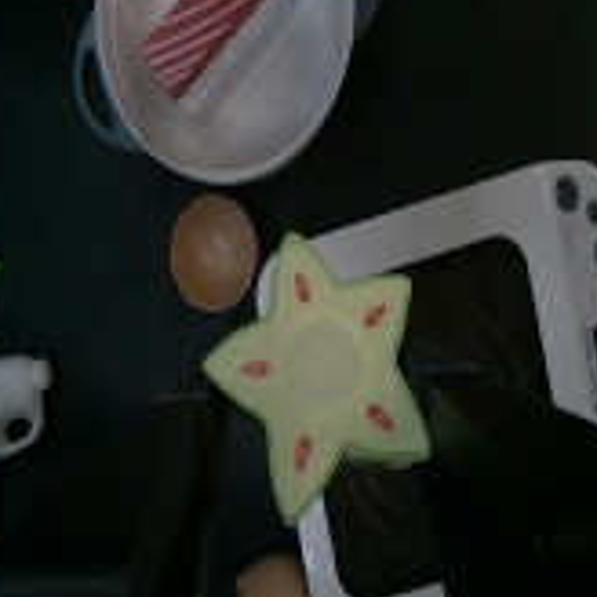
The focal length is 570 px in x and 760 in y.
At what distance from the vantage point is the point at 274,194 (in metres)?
0.310

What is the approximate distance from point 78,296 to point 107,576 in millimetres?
270

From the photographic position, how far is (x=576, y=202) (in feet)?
0.906

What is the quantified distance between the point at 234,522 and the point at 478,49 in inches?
9.21

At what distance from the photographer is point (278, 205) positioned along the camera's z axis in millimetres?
310

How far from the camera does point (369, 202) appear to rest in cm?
30.8

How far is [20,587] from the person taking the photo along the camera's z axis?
70 millimetres

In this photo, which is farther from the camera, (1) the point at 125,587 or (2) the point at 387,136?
(2) the point at 387,136

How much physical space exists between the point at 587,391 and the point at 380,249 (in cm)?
11.1

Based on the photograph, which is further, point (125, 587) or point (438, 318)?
point (438, 318)

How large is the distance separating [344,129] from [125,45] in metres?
0.116

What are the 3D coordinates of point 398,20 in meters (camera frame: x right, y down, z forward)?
(0.054, -0.113, 0.305)

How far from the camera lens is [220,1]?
0.878 ft

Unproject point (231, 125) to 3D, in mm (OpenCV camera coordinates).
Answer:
(-35, -68, 297)

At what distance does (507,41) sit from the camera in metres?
0.303

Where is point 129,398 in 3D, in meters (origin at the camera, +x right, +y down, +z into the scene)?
(-0.095, 0.042, 0.321)

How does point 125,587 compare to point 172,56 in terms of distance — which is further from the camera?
point 172,56

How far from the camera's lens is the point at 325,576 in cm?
28.5

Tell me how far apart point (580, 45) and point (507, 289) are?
111 mm

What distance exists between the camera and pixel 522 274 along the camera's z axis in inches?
11.01

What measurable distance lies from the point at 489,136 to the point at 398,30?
65 mm
